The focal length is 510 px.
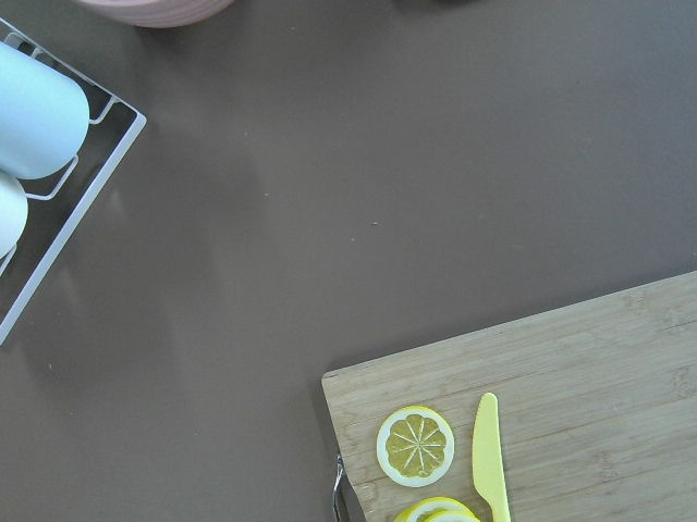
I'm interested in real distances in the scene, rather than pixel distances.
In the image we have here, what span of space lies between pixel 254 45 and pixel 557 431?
0.38m

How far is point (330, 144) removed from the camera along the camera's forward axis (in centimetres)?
40.8

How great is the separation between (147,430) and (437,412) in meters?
0.23

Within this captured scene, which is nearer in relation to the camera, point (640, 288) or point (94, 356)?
point (640, 288)

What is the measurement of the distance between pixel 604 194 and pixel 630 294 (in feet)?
0.26

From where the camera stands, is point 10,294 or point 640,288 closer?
point 640,288

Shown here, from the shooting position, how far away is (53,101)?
0.31 meters

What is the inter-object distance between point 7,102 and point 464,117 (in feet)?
1.02

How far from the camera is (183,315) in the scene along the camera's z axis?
0.41 metres

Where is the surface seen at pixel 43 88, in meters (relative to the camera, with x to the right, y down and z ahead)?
(-0.183, -0.105, 0.302)

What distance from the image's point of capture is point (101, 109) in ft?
1.34

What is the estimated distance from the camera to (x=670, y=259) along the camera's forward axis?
39.3cm

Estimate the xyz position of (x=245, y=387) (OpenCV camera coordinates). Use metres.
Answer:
(-0.082, 0.098, 0.402)

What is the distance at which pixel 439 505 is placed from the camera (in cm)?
36.4

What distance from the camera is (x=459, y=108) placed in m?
0.41

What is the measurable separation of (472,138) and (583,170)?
0.297ft

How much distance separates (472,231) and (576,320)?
0.10 metres

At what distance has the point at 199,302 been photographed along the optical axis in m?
0.41

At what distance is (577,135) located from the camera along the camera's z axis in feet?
1.31

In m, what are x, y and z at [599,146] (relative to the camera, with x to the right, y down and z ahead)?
(0.198, -0.093, 0.399)
